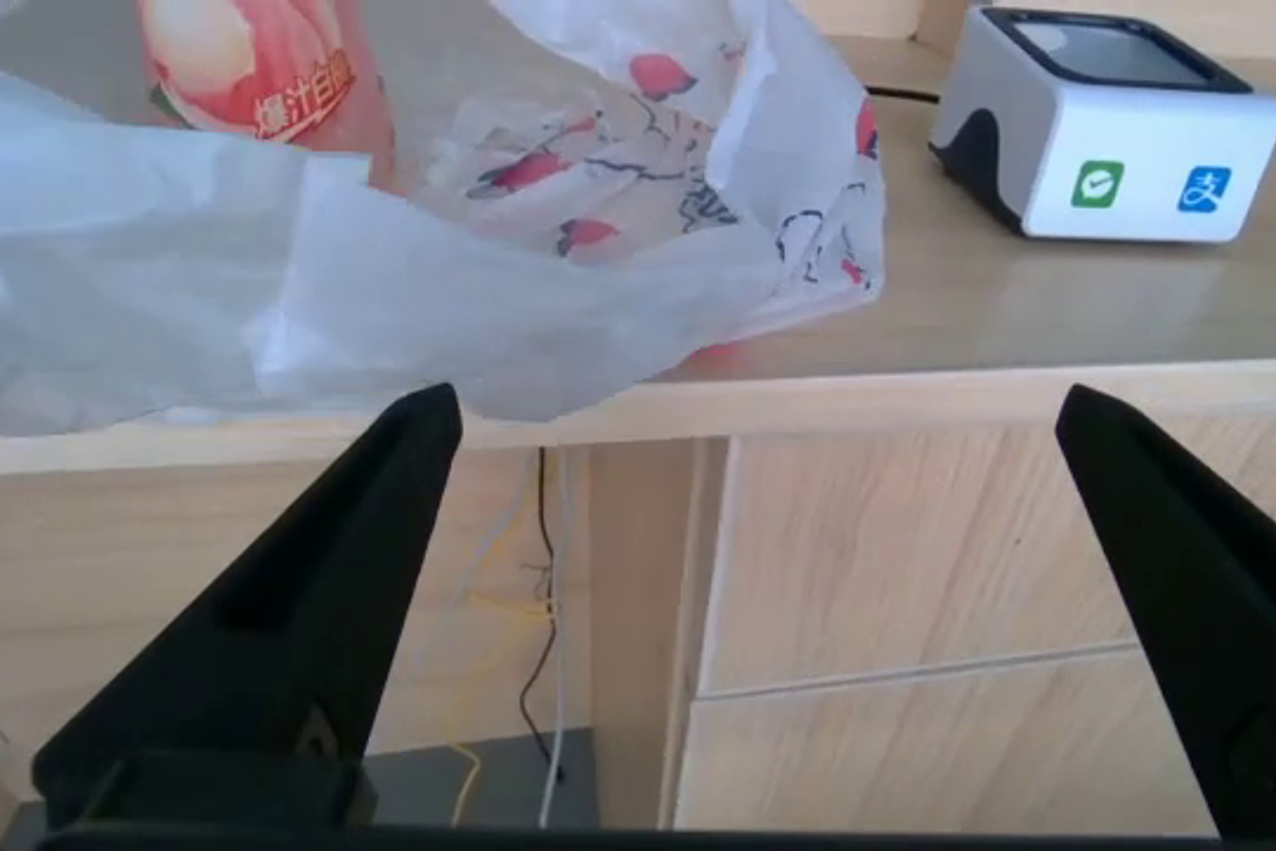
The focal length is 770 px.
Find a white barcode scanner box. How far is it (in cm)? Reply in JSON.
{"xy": [1104, 138], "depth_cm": 28.4}
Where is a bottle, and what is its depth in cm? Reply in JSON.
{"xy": [265, 69], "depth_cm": 21.4}
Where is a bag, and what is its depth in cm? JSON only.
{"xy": [632, 221], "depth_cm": 29.0}
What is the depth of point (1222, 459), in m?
0.279
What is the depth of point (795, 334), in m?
0.235
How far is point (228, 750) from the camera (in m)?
0.066
